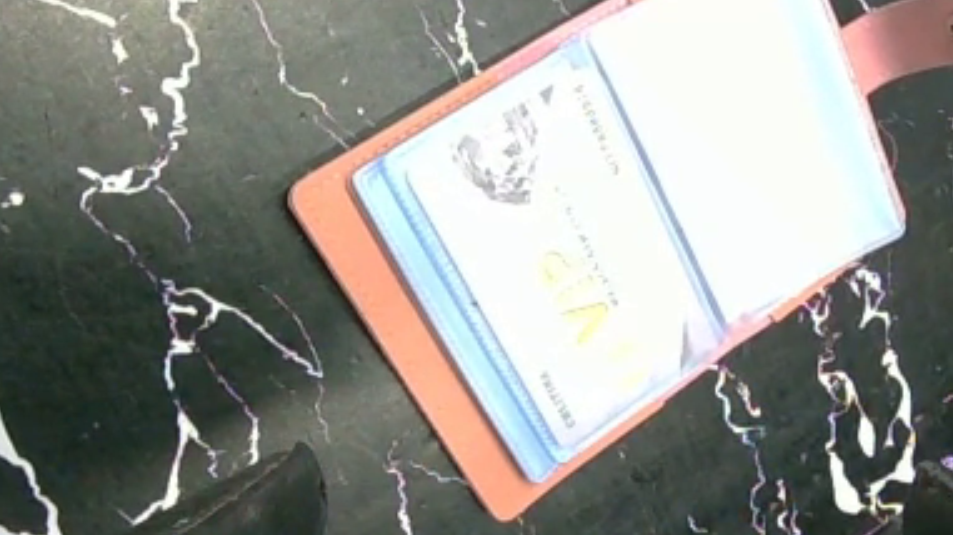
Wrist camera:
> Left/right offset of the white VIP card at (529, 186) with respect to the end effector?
2.1 centimetres to the left.
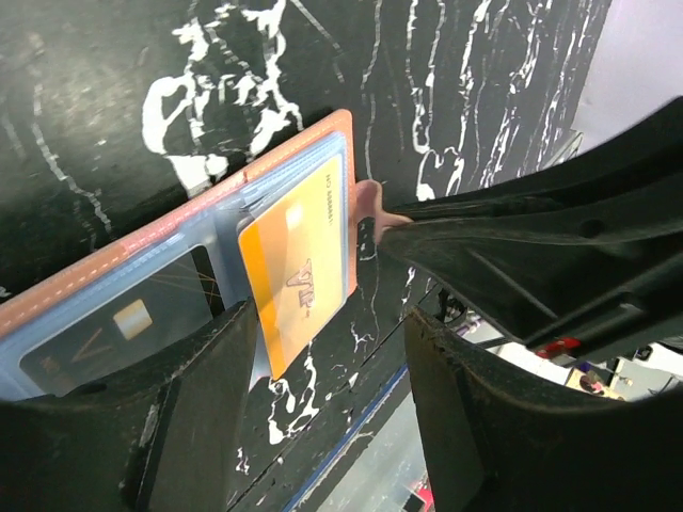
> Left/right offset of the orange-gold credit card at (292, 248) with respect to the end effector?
1.4 centimetres to the left.
